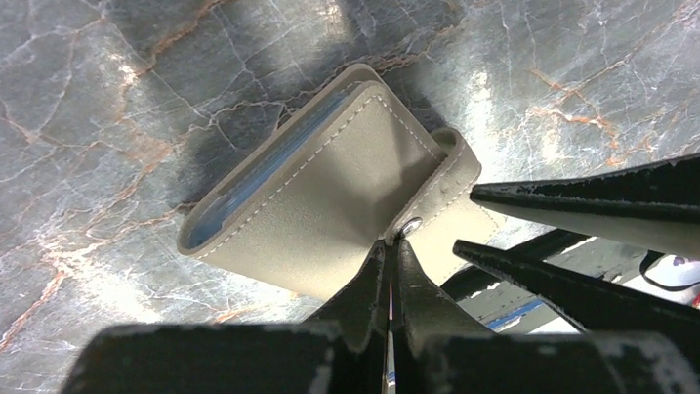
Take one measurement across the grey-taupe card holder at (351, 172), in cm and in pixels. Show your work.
Actual size ≈ 7.5 cm
Edges: (273, 284), (447, 128)
Apparent size = √((447 − 273)² + (284 − 128)²) = 234 px
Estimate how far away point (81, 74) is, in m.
0.09
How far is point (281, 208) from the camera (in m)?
0.12
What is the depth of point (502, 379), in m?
0.03
